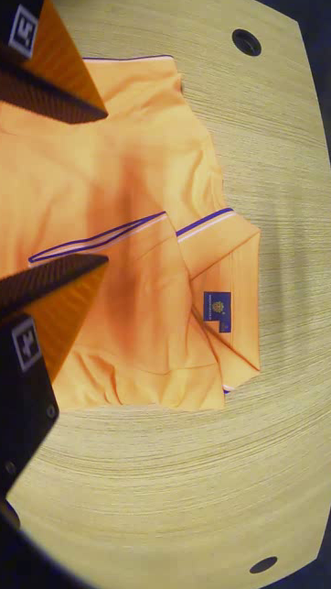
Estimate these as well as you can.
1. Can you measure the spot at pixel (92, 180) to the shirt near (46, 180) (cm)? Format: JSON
{"answer_cm": 5.1}
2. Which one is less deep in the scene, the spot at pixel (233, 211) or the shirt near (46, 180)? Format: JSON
{"answer": "shirt near (46, 180)"}
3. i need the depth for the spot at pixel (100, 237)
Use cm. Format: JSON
{"answer_cm": 25.7}
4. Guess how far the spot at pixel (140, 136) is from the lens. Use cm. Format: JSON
{"answer_cm": 26.4}
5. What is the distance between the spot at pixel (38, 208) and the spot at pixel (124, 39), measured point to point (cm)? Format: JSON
{"answer_cm": 23.1}
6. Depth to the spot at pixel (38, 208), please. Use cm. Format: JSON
{"answer_cm": 23.7}
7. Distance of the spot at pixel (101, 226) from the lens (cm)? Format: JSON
{"answer_cm": 25.7}
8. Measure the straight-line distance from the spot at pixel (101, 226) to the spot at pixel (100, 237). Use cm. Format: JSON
{"answer_cm": 1.0}
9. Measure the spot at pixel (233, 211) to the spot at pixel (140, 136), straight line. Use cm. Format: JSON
{"answer_cm": 13.5}
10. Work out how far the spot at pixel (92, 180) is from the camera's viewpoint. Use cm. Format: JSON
{"answer_cm": 25.1}
